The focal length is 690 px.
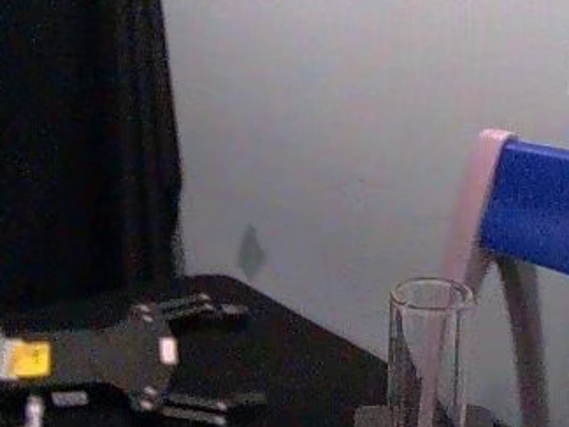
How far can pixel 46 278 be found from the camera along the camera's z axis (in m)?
1.052

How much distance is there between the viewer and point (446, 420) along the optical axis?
13.6 cm

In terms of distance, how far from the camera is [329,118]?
0.744 m

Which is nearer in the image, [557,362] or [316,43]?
[557,362]

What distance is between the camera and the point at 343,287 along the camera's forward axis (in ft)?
2.531

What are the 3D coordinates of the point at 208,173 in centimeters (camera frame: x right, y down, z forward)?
(-10.4, -5.7, 100.0)

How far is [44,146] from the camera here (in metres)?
1.017

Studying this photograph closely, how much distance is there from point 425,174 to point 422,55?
109 mm

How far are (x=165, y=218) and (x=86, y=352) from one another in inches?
26.08

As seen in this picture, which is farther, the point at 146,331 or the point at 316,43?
the point at 316,43

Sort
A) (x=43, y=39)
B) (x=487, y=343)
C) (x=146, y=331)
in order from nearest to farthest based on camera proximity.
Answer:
(x=146, y=331)
(x=487, y=343)
(x=43, y=39)

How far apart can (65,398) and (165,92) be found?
2.255ft

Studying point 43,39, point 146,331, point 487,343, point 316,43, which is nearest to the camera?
point 146,331

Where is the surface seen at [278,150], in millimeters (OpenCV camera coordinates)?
(-5, -76, 839)

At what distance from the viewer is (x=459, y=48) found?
57.0 centimetres

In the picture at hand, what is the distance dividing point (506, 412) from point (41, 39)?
30.45 inches

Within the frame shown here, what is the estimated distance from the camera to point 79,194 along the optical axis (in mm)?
1056

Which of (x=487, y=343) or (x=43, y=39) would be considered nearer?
(x=487, y=343)

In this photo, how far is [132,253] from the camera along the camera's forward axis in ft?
3.520

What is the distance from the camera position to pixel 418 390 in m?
0.136

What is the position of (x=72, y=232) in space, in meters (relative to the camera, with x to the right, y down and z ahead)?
(-0.303, 0.028, 1.062)

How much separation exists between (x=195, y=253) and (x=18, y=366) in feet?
2.157

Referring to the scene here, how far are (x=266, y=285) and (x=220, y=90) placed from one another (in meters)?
0.263
